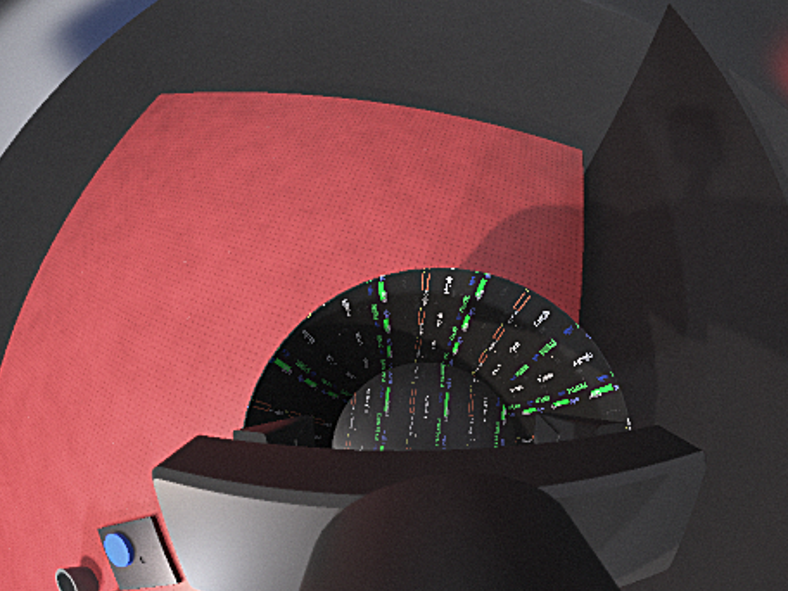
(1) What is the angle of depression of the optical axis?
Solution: About 67 deg.
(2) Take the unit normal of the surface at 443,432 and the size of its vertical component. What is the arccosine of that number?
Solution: About 0 deg.
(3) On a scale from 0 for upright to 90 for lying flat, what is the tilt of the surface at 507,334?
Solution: About 2 deg.
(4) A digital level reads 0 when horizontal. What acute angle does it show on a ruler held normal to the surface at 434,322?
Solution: About 3 deg.
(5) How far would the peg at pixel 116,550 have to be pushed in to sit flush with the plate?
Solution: About 12 mm.
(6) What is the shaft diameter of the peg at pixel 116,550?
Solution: About 49 mm.
